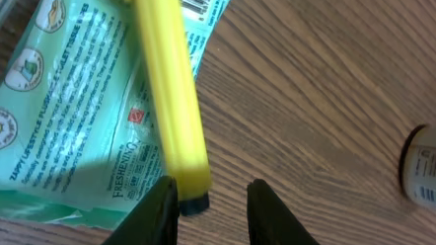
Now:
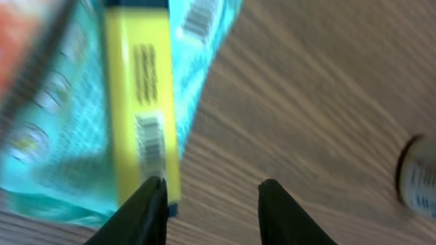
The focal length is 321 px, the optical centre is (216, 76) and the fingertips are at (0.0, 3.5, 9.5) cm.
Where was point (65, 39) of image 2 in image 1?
[42, 10]
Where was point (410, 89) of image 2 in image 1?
[414, 77]
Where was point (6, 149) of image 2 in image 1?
out of view
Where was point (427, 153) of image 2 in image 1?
[432, 143]
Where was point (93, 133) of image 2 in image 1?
[76, 120]
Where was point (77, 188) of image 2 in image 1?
[57, 183]
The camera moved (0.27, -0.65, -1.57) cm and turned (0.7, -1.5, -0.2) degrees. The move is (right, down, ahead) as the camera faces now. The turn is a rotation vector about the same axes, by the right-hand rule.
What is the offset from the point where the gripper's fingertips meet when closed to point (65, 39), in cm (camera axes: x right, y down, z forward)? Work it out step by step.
In image 1: (42, 10)
Lens distortion: small
With the camera's turn undone = (42, 10) rotated by (-0.7, 1.5, 0.2) degrees = (53, 14)
Shift in y = 14 - 39 = -25 px
Pixels from centre = 14 - 76 = -62 px
Depth = (focal length * move down - pixels from centre * move ahead) / shift = (321 * (-0.65) - (-62) * (-1.57)) / (-25) = (-208.65 - 97.34) / (-25) = -305.99 / (-25) = 12.2 cm
Right of the camera = (x - centre x) * depth / focal length = (65 - 216) * 12.2 / 321 = -5.7 cm
Down from the camera = (y - centre y) * depth / focal length = (39 - 76) * 12.2 / 321 = -1.4 cm
From the fingertips = (right, down, depth) - fingertips = (-5.7, -1.4, 12.2) - (0.0, 3.5, 9.5) = (-5.7, -4.9, 2.7) cm
Is that point where the fingertips would close? no
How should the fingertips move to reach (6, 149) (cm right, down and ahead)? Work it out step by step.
In image 1: out of view, so can't triangulate
Depth by eye: about 10.8 cm
Right of the camera = (x - centre x) * depth / focal length = (6 - 216) * 10.8 / 321 = -7.1 cm
Down from the camera = (y - centre y) * depth / focal length = (149 - 76) * 10.8 / 321 = 2.5 cm
From the fingertips = (right, down, depth) - fingertips = (-7.1, 2.5, 10.8) - (0.0, 3.5, 9.5) = (-7.1, -1.0, 1.3) cm
Is that point where the fingertips would close? no
